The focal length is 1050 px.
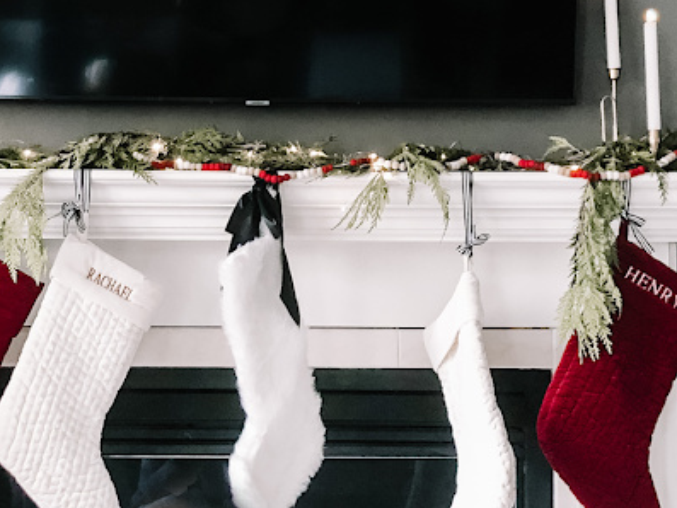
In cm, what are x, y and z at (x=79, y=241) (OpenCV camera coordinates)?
(-40, -2, 161)

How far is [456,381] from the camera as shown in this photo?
1.69m

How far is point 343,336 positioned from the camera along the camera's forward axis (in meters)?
1.82

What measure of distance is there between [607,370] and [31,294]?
91 centimetres

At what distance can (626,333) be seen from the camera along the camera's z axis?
1.72 m

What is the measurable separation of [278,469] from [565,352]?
49 centimetres

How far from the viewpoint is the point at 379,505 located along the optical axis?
190 cm

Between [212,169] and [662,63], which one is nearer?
[212,169]

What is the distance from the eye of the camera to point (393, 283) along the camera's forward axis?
1828 millimetres

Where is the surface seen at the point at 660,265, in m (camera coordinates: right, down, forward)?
(0.51, 0.02, 1.74)

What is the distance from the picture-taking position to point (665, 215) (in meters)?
1.80

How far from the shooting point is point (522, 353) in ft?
6.09

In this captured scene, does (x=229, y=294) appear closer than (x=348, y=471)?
Yes

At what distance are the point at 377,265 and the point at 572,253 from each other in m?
0.33

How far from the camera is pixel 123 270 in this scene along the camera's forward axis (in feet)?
5.32

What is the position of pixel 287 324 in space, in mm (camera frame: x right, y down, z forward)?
(-80, 111, 1645)

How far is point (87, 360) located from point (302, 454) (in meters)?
0.37

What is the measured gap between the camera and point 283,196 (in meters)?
1.69

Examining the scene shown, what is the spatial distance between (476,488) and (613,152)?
589 mm

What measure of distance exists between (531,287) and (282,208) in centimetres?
47
